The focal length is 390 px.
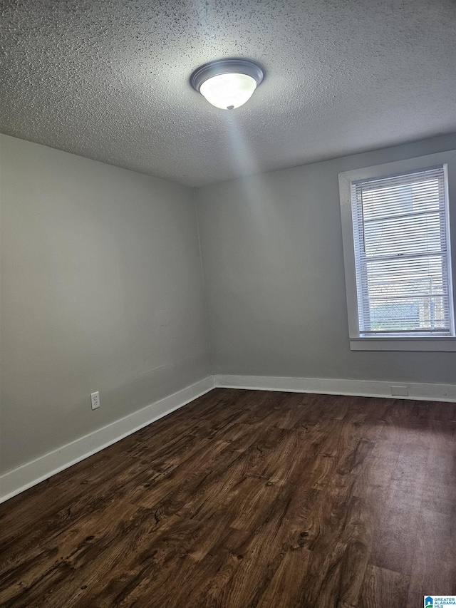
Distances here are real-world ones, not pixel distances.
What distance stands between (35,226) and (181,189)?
1.97 m

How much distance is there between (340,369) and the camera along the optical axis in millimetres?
4117

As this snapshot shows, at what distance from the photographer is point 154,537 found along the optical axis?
202 centimetres

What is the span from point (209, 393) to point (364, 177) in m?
2.85

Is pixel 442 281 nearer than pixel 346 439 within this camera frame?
No

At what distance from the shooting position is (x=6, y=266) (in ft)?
8.73

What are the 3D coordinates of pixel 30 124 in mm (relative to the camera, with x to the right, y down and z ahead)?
(-1283, -1165, 2557)

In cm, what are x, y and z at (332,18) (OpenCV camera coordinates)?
(47, -127, 176)

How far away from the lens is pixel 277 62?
2072 mm

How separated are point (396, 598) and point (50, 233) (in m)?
2.97

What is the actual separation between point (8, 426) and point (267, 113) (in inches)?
108

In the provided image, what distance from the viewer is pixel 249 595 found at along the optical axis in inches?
62.7

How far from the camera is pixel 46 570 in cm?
185

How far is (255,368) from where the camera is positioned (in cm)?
458

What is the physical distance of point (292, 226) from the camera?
167 inches

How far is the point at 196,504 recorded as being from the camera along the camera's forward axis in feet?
7.54

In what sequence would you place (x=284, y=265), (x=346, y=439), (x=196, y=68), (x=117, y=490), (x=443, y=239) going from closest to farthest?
(x=196, y=68), (x=117, y=490), (x=346, y=439), (x=443, y=239), (x=284, y=265)

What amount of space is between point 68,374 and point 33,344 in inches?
15.0

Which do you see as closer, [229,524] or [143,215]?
[229,524]

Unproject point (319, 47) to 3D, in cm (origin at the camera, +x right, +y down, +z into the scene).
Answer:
(46, -128, 197)

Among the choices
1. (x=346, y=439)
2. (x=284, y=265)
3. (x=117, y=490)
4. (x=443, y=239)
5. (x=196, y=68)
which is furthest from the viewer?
(x=284, y=265)

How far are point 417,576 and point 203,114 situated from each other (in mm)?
2761

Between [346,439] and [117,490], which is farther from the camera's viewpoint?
[346,439]
